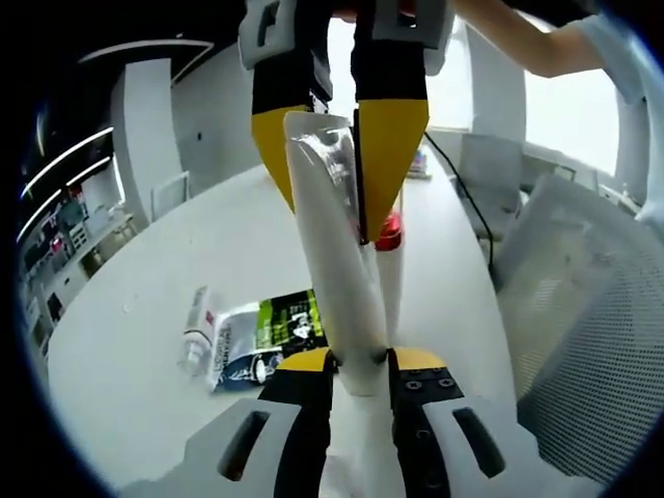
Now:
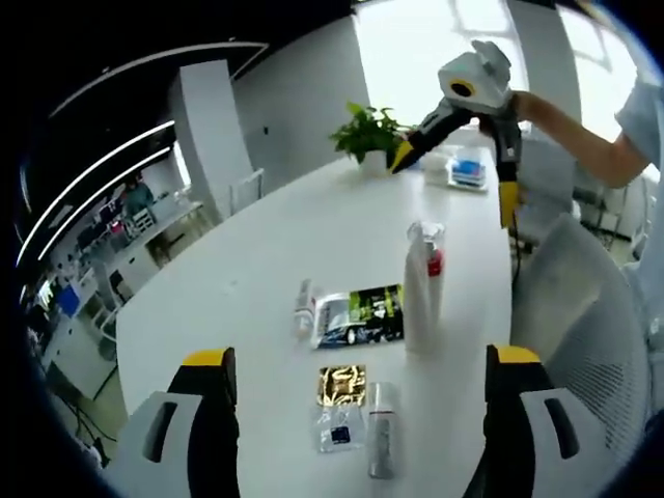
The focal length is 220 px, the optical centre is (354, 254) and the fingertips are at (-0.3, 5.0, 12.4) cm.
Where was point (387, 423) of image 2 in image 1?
out of view
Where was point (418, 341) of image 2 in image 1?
[366, 375]
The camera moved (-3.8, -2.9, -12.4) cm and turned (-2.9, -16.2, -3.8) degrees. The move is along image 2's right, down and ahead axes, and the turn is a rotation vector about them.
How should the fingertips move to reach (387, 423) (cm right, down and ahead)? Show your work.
Match in image 1: out of view, so can't triangulate
Estimated depth ~ 18.2 cm
Right of the camera ~ 3.5 cm
Down from the camera ~ 18.0 cm
Offset = (right, down, depth) - fingertips = (3.5, 18.0, 18.2) - (-0.3, 5.0, 12.4) = (3.8, 13.0, 5.8) cm
Is that point where the fingertips would close? no
